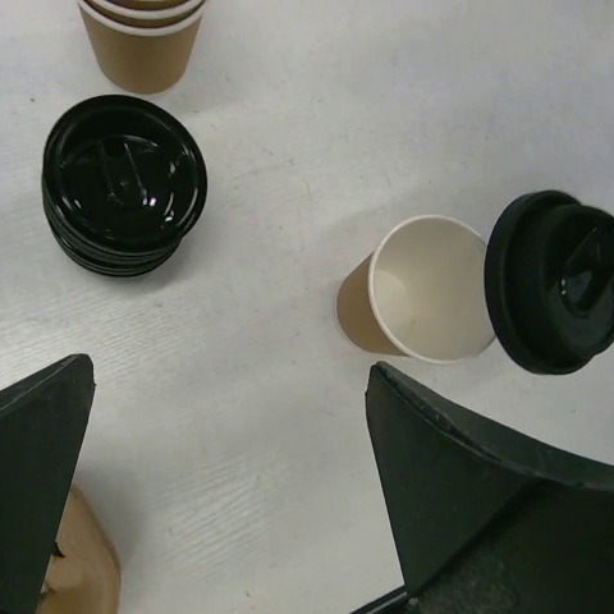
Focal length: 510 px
**Question:** Counting objects from the left edge of the photo, would the cup be counted before the black lid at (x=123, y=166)?
**Answer:** no

**Question:** Sweeping sideways from the photo's centre, which direction gets you to the black lid before you hit the edge, right or left?
**Answer:** left

**Question:** Were the cup moved across to the gripper's other side, would it appear right of the gripper in the image?
**Answer:** no

**Question:** Does a band rising from the image's bottom edge touch the black lid before it touches the cup?
**Answer:** no

**Question:** Printing this photo line by line beginning at the top, would the black lid start printing later than the cup?
**Answer:** no

